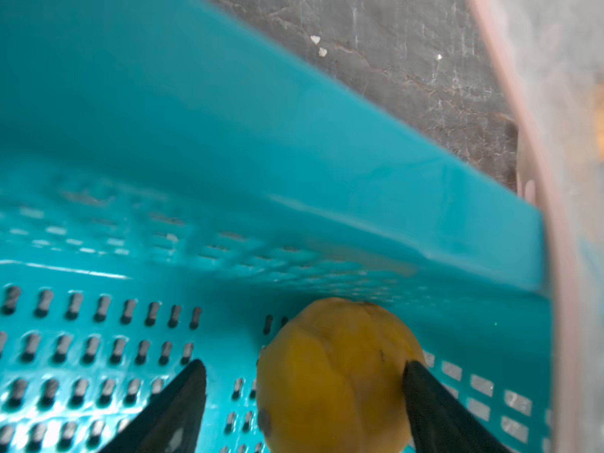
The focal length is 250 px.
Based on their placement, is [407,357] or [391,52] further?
[391,52]

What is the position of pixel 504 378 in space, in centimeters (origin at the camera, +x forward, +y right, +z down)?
(11.2, 9.1, 6.4)

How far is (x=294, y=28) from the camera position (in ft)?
0.443

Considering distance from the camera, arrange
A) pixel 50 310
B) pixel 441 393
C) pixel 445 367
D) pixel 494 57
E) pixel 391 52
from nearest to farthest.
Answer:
pixel 441 393, pixel 50 310, pixel 445 367, pixel 391 52, pixel 494 57

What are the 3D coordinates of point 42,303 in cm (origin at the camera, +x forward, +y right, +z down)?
(9.4, -9.4, 2.6)

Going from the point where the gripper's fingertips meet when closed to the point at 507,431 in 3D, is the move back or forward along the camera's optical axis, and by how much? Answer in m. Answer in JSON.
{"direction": "forward", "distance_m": 0.018}

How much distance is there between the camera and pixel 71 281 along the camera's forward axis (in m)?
0.097

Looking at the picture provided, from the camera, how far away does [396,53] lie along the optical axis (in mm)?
166

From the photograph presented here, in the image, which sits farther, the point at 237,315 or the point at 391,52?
the point at 391,52

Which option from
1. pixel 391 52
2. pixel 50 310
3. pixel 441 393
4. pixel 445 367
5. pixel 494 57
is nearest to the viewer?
pixel 441 393

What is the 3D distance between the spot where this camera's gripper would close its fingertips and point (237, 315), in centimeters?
4.6

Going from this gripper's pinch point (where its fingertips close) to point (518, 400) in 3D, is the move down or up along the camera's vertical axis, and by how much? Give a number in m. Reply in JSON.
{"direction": "down", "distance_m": 0.021}

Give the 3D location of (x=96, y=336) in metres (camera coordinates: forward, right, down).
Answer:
(0.101, -0.081, 0.040)

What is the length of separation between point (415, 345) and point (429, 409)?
37 mm

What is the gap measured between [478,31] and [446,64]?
0.170 ft

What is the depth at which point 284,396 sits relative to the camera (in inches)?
3.49

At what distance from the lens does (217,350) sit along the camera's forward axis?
0.392 ft

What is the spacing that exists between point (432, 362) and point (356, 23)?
0.628ft

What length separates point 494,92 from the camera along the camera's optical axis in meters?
0.214

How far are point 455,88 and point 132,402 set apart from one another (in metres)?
0.265

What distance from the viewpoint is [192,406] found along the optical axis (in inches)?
3.31

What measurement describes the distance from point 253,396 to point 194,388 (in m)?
0.054

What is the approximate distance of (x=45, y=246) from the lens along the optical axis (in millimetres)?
89

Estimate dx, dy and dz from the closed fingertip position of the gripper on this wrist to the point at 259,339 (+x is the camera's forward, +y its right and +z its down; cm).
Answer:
(3.3, -2.5, 0.2)

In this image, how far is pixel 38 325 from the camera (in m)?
0.094

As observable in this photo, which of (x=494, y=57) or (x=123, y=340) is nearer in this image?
(x=123, y=340)
